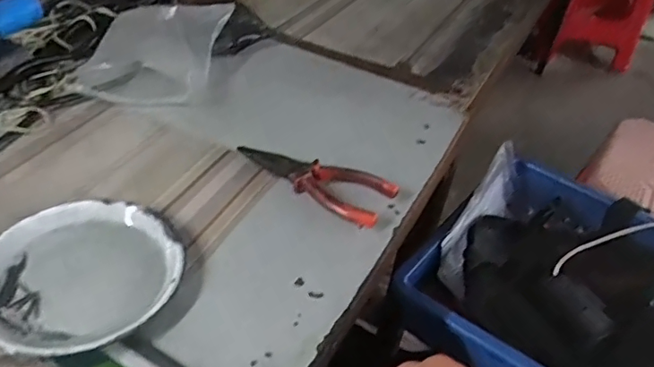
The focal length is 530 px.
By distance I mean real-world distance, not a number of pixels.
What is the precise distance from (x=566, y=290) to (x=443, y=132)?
7.81 inches

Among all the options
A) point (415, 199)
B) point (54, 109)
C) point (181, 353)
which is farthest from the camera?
point (54, 109)

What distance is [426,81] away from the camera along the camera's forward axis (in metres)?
0.647

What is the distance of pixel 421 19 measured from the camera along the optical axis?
0.811 meters

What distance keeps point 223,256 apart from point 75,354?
0.120 meters

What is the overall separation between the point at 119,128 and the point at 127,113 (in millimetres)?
24

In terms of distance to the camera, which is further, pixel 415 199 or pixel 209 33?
pixel 209 33

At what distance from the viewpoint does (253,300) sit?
1.225 ft

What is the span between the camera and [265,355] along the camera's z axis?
33.8 centimetres

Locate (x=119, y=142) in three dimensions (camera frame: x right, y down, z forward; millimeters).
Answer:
(-191, -38, 484)

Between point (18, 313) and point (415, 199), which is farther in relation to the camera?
point (415, 199)

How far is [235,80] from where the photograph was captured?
0.631m

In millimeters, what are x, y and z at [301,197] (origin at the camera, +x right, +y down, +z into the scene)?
(-22, 12, 450)

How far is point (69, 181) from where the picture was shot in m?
0.443

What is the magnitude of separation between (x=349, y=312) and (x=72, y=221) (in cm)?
21.9

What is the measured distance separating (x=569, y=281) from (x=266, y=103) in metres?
0.383

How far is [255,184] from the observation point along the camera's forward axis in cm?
45.9

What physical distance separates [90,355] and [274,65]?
39.7 cm

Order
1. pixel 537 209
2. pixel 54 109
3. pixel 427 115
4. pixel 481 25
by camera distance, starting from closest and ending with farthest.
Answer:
pixel 54 109 < pixel 427 115 < pixel 537 209 < pixel 481 25

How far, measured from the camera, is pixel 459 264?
1.889ft

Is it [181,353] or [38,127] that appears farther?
[38,127]

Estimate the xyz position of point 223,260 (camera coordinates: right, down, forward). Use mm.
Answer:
(-78, 59, 397)

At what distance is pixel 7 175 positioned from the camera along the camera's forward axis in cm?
44.4
